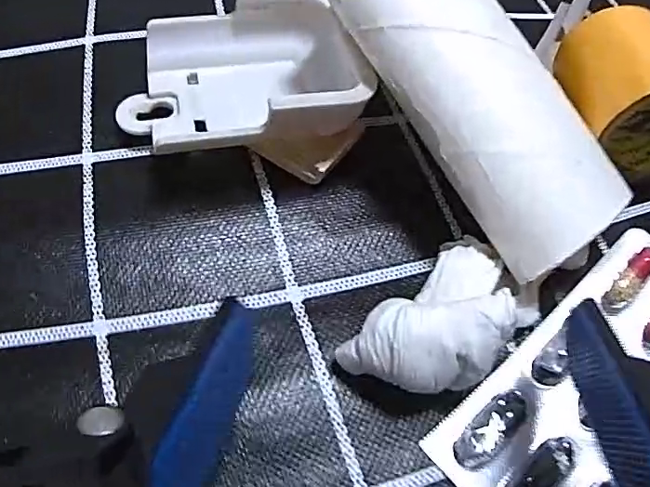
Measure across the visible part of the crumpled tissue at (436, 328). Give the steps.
True span: about 2.4 cm
Endpoints: (403, 297), (486, 375)
Span in the image = sqrt((486 - 403)^2 + (375 - 297)^2) = 114 px
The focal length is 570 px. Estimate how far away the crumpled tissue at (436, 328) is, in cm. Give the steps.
Distance from the camera = focal length * true span / span in the image = 570 * 2.4 / 114 = 12.0 cm
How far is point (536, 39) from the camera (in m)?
0.232
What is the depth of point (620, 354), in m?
0.092
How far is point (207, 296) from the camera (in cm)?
12.7
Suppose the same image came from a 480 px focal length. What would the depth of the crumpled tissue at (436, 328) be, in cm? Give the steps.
Distance from the camera = focal length * true span / span in the image = 480 * 2.4 / 114 = 10.1 cm
